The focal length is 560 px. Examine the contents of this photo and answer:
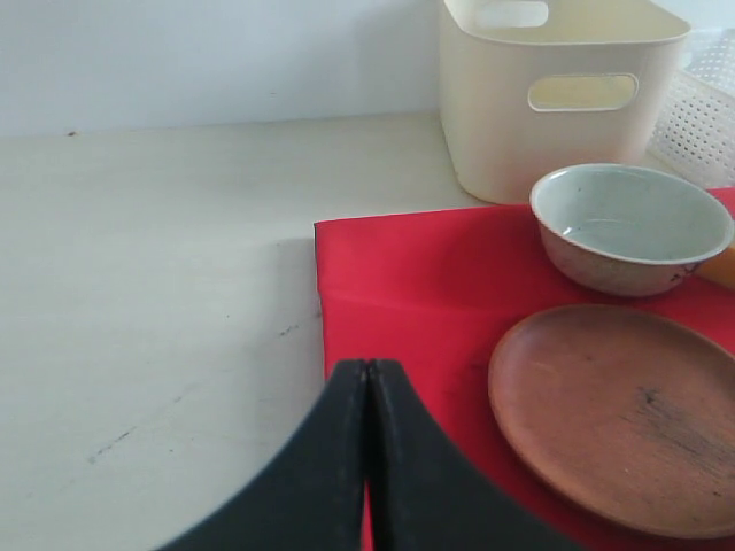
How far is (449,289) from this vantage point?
15.56 inches

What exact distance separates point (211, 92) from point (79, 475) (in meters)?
0.449

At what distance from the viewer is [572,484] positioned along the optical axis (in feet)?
0.865

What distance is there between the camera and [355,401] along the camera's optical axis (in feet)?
0.314

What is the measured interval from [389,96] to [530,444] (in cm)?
47.2

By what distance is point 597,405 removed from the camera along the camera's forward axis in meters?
0.303

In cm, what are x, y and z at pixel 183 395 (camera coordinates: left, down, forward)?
(10.7, 8.6, 33.5)

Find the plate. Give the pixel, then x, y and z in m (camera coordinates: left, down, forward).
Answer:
(620, 414), at (-0.133, 0.086, 0.298)

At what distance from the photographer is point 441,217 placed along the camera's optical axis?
46.3 cm

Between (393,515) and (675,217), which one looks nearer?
(393,515)

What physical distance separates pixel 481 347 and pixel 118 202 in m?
0.359

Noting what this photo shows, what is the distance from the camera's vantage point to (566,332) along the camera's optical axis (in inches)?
13.50

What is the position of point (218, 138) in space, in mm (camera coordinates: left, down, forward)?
(163, -124, 629)

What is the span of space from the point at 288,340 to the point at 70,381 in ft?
0.435

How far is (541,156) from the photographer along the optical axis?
463 millimetres

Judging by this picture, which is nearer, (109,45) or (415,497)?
(415,497)

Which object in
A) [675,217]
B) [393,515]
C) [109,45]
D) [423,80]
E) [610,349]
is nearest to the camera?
[393,515]

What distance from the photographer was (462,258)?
16.62 inches
